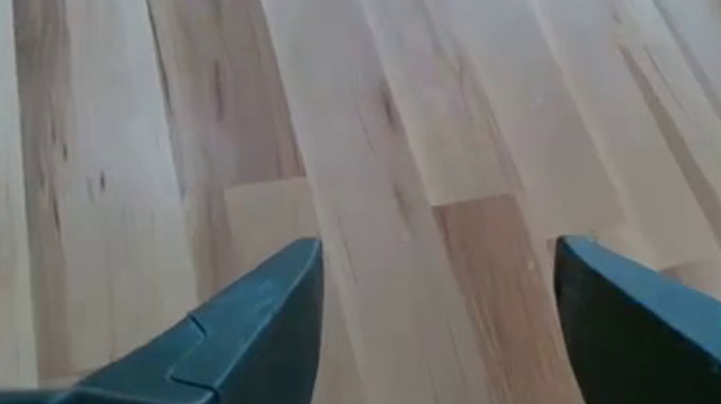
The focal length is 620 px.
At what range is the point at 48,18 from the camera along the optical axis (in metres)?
0.22

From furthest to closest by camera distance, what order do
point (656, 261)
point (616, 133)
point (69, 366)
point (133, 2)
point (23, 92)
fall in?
point (616, 133)
point (656, 261)
point (133, 2)
point (23, 92)
point (69, 366)

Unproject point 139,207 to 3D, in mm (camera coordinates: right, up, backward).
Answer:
(-70, -1, -201)

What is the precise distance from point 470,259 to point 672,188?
0.380ft

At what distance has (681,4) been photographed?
1.125 feet

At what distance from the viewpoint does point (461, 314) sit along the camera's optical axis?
0.22 meters

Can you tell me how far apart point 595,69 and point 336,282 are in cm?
17.5

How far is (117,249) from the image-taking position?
19.4cm

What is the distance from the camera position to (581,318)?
94mm

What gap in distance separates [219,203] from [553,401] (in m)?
0.13

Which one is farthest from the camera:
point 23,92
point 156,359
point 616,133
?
point 616,133

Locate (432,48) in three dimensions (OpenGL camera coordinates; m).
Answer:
(0.032, 0.067, -0.268)

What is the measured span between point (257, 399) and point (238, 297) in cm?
1.4

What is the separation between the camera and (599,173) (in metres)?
0.27

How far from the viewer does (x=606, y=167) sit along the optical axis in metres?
0.27

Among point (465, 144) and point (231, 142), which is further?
point (465, 144)

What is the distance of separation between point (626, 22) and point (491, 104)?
115 mm

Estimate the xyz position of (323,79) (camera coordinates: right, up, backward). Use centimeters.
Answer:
(-1.4, 4.8, -24.3)

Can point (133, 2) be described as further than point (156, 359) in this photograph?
Yes

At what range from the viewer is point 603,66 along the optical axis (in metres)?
0.30

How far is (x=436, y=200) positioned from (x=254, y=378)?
17.3 centimetres

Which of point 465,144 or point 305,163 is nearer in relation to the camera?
point 305,163

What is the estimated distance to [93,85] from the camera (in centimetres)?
21.3
